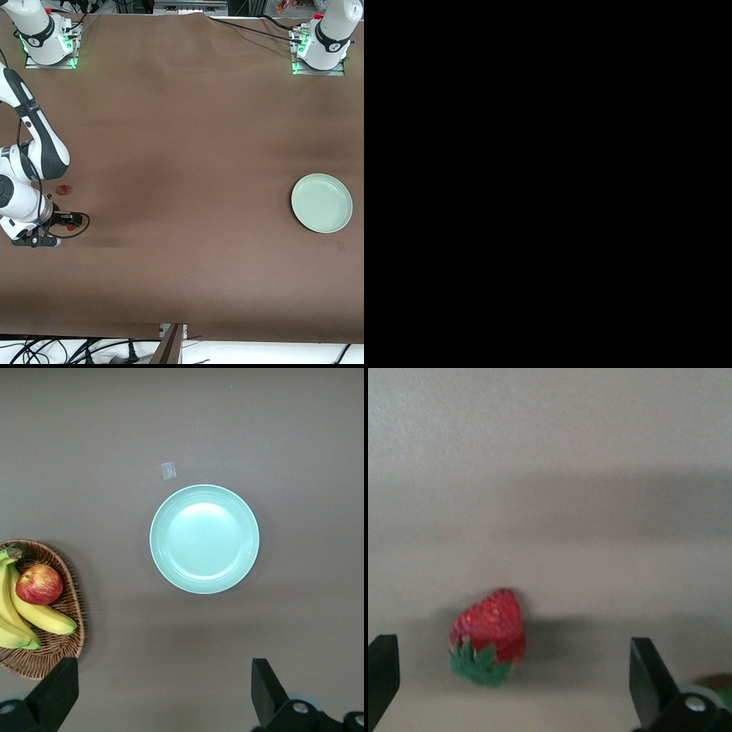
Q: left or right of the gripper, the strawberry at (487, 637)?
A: left
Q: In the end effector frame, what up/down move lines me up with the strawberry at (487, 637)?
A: up: 7 millimetres
